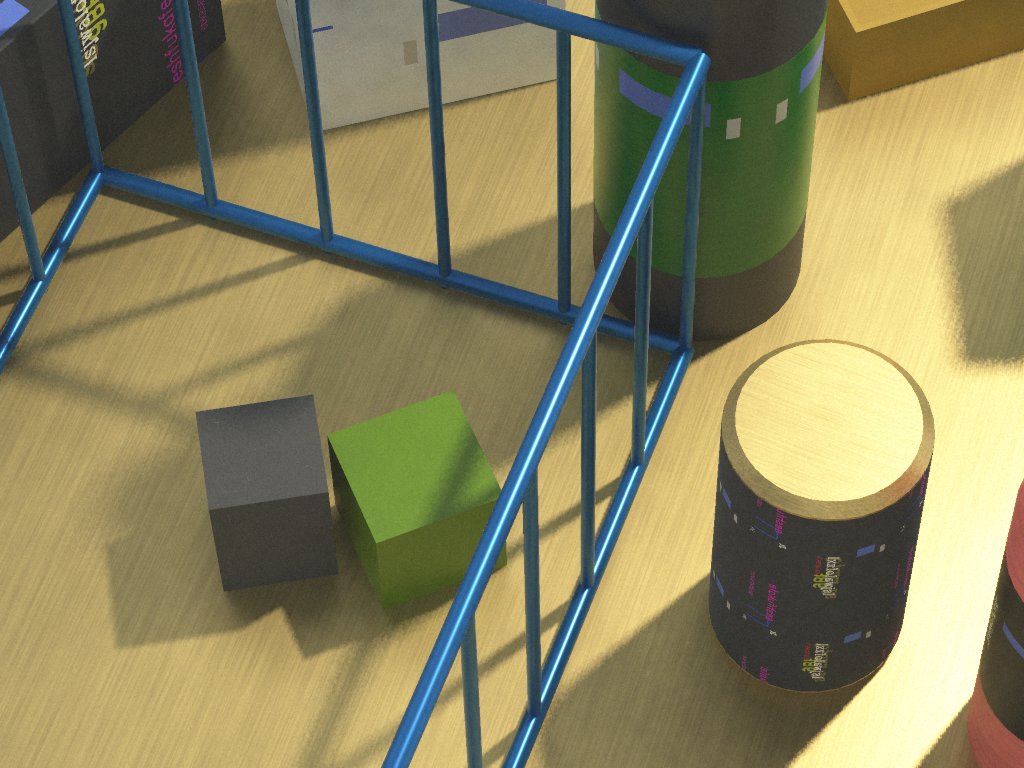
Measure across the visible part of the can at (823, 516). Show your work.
Physical size ~ 6.5 cm
Edge pixels: (716, 499), (918, 532)
Size in pixels = sqrt((918 - 716)**2 + (532 - 499)**2) = 205 px
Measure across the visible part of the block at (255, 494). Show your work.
Physical size ~ 3.9 cm
Edge pixels: (208, 501), (326, 484)
Size in pixels = sqrt((326 - 208)**2 + (501 - 484)**2) = 119 px
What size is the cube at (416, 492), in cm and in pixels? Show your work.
Physical size ~ 6.4 cm
Edge pixels: (387, 413), (450, 585)
Size in pixels = sqrt((450 - 387)**2 + (585 - 413)**2) = 183 px
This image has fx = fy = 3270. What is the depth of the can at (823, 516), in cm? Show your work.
Distance = focal length * physical size / size in pixels = 3270 * 6.5 / 205 = 103.7 cm
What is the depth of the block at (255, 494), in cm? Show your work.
Distance = focal length * physical size / size in pixels = 3270 * 3.9 / 119 = 107.2 cm
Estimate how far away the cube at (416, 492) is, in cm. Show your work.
Distance = focal length * physical size / size in pixels = 3270 * 6.4 / 183 = 114.4 cm
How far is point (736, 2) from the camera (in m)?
1.016
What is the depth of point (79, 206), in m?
1.200
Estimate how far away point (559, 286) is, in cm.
115.9
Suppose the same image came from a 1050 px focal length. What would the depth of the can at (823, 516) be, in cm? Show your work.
Distance = focal length * physical size / size in pixels = 1050 * 6.5 / 205 = 33.3 cm
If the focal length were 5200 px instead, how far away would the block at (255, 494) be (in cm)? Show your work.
Distance = focal length * physical size / size in pixels = 5200 * 3.9 / 119 = 170.4 cm
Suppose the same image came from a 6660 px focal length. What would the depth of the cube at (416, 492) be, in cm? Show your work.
Distance = focal length * physical size / size in pixels = 6660 * 6.4 / 183 = 232.9 cm
